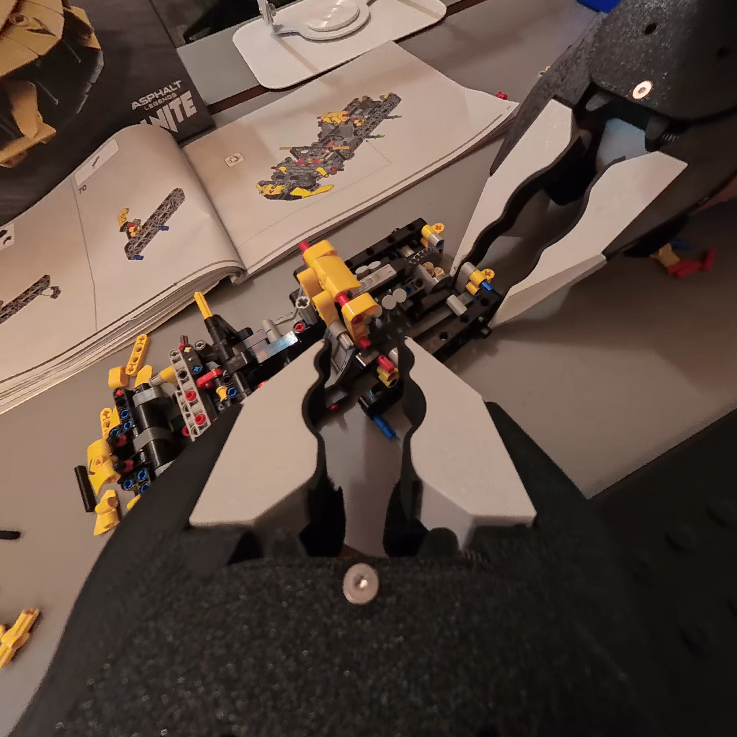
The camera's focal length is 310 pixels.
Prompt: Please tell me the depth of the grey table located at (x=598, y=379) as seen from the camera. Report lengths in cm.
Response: 17.6 centimetres

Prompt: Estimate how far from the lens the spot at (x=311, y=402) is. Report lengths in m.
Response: 0.096 metres

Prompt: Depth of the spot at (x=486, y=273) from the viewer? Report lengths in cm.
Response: 18.7 centimetres

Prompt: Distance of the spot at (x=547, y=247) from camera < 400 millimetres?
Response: Yes

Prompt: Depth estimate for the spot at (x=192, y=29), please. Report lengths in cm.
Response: 170.3 centimetres

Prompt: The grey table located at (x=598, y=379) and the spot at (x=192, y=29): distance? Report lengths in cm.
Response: 265.3 centimetres

